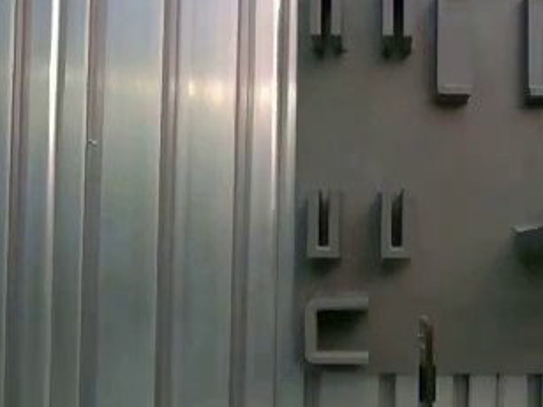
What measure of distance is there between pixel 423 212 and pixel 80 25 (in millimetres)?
207

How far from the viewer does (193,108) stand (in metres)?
0.385

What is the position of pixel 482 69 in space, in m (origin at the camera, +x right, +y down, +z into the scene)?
(0.110, -0.070, 0.361)

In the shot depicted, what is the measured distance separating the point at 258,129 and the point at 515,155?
0.136 m

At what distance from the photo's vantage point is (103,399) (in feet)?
1.229

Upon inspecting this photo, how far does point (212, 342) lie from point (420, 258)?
0.118 metres

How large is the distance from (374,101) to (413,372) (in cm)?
14.2

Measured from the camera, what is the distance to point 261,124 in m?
0.380

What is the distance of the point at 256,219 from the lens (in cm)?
37.4

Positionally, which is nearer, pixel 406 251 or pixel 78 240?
pixel 406 251

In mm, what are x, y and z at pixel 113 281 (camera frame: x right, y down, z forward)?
(-81, 41, 381)

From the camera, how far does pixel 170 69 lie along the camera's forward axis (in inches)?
15.34

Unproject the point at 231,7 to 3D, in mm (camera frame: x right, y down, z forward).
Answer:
(-19, -103, 390)

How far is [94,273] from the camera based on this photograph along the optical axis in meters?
0.382

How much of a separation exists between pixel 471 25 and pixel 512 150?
0.067 metres

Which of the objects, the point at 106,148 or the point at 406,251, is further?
the point at 106,148

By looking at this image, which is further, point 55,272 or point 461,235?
point 55,272

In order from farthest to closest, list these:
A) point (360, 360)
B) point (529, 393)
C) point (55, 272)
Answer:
point (55, 272) → point (529, 393) → point (360, 360)

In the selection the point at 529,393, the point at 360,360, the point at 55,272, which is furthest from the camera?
the point at 55,272

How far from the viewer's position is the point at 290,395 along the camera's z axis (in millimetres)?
363

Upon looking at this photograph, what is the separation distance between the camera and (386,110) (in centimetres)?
36.6

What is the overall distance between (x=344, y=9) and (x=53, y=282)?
209 mm

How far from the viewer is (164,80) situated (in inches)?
15.32
